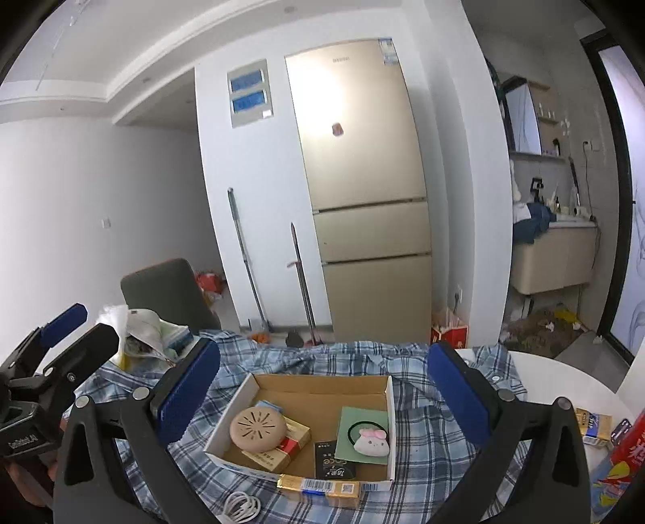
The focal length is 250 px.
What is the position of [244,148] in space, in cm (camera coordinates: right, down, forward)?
(-54.9, -85.2, 155.0)

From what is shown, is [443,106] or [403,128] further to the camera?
[443,106]

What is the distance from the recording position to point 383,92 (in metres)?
0.855

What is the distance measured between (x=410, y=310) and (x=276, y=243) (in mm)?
1028

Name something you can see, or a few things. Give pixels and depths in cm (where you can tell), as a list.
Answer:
- round beige disc (258, 429): 27.8 cm
- white round table (564, 375)
- shallow cardboard box (319, 389): 38.0 cm
- plush bunny hair tie (371, 441)
- white cable (242, 508)
- gold wrapped bar (319, 488)

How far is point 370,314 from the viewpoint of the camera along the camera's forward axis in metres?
1.217

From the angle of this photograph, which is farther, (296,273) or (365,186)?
(296,273)

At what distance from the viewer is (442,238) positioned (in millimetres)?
1521

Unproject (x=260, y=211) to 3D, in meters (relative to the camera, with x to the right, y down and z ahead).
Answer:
(-0.430, -0.411, 1.680)

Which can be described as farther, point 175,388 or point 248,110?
point 248,110

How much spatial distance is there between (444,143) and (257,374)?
153.1 cm

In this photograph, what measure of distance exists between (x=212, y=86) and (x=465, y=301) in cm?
234.8

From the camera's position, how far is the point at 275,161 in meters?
1.541

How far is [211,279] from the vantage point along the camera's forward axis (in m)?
2.906

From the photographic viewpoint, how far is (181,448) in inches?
9.83

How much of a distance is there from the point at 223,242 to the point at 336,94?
1.366m

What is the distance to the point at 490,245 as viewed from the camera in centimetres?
104.7

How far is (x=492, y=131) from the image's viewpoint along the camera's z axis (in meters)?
0.853
